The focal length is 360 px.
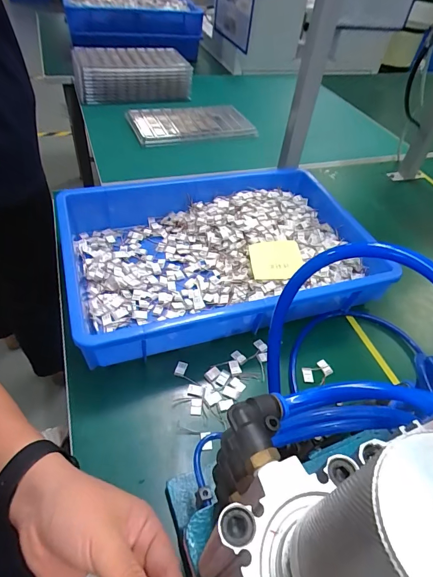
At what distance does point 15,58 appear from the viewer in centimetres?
65.4

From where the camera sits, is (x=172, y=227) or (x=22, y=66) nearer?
(x=172, y=227)

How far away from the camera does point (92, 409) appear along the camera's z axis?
409 mm

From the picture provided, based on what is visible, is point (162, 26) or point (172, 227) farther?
point (162, 26)

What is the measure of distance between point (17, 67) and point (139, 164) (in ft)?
1.151

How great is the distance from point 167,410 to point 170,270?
221 mm

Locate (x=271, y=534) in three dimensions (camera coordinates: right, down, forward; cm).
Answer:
(1.7, 7.7, 11.3)

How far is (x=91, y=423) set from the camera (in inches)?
15.74

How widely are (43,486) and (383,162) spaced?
3.122 feet

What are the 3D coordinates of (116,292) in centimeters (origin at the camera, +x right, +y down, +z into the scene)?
(-14.0, 0.5, 51.0)

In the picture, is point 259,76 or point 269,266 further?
point 259,76

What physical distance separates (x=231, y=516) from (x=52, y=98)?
1.431 meters

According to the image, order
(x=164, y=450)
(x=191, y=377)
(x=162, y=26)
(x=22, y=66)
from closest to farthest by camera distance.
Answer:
(x=164, y=450), (x=191, y=377), (x=22, y=66), (x=162, y=26)

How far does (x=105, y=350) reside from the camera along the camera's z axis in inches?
15.34

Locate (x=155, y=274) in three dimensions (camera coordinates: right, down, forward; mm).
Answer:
(-92, -21, 546)

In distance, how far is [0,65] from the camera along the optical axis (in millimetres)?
612

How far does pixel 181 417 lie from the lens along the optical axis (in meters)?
0.409

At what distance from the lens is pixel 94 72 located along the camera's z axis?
87.7cm

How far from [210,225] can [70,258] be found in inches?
9.23

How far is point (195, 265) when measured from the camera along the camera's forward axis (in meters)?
0.566

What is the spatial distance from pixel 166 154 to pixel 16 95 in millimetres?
336

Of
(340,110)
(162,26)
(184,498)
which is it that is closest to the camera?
(184,498)

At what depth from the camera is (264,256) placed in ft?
1.731
